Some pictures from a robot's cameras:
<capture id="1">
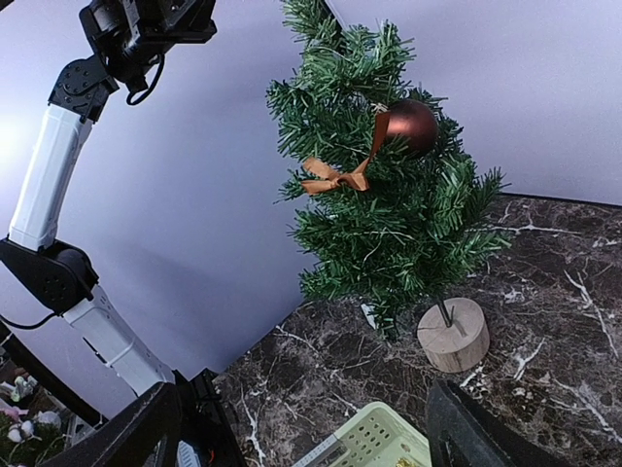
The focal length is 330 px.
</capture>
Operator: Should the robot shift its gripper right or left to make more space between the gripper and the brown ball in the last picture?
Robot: Left.
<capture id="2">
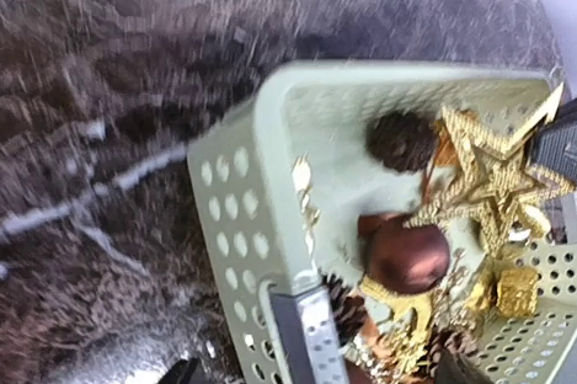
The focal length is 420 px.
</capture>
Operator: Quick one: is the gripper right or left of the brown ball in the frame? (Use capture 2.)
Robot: Left.
